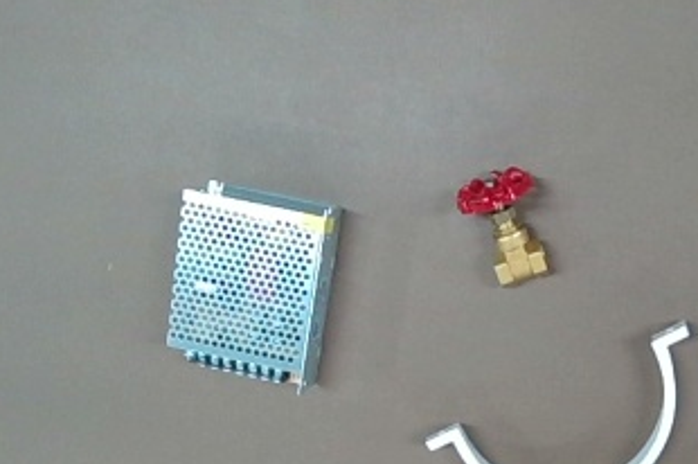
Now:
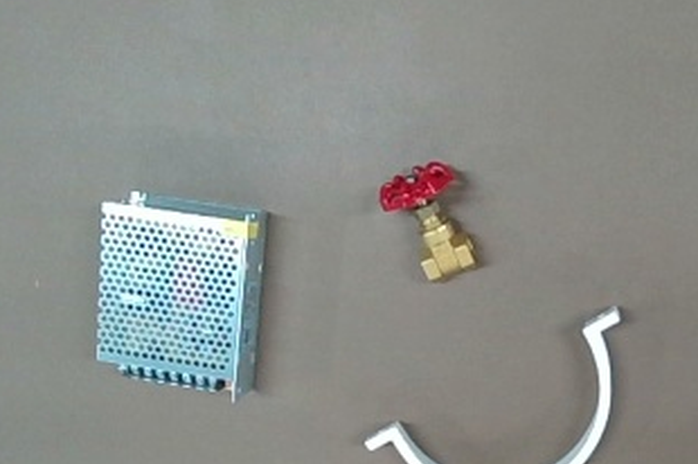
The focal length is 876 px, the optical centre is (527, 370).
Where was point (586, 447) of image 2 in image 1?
[646, 459]
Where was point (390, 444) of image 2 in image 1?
[451, 446]
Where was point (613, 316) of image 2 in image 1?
[682, 330]
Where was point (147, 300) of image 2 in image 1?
[220, 289]
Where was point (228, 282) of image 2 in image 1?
[302, 276]
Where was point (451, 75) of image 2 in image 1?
[535, 82]
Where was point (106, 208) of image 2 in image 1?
[187, 196]
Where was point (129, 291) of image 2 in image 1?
[203, 279]
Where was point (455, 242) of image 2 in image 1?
[529, 248]
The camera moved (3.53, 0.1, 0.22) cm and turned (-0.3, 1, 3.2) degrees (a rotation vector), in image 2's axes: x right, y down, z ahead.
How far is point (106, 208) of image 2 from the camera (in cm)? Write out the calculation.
Match in image 1: (187, 196)
Lens distortion: small
With the camera's turn undone = (187, 196) rotated by (0.3, -1, -3.2) degrees = (160, 210)
Shift in x = 160 - 106 = 54 px
Pixels from centre = 160 - 527 = -367 px
Depth = (focal length * move right - pixels from centre * move ahead) / shift = (876 * 3.53 - (-367) * 0.22) / 54 = (3092.28 - (-80.74)) / 54 = 3173.02 / 54 = 58.8 cm
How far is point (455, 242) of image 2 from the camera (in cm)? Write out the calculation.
Match in image 1: (529, 248)
Lens distortion: small
With the camera's turn undone = (529, 248) rotated by (0.3, -1, -3.2) degrees = (507, 244)
Shift in x = 507 - 455 = 52 px
Pixels from centre = 507 - 527 = -20 px
Depth = (focal length * move right - pixels from centre * move ahead) / shift = (876 * 3.53 - (-20) * 0.22) / 52 = (3092.28 - (-4.4)) / 52 = 3096.68 / 52 = 59.6 cm
